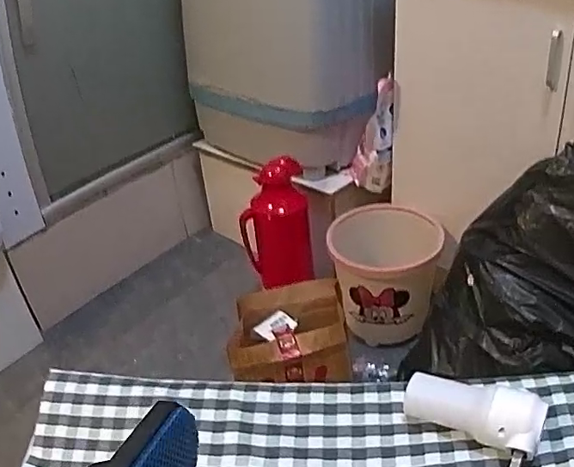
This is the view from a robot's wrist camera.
[INFO] depth of the spot at (x=81, y=236): 1.28 metres
[INFO] more distant of the spot at (x=186, y=375) / the spot at (x=151, y=400): The spot at (x=186, y=375)
[INFO] closer to viewer the spot at (x=235, y=230) vs the spot at (x=377, y=127): The spot at (x=377, y=127)
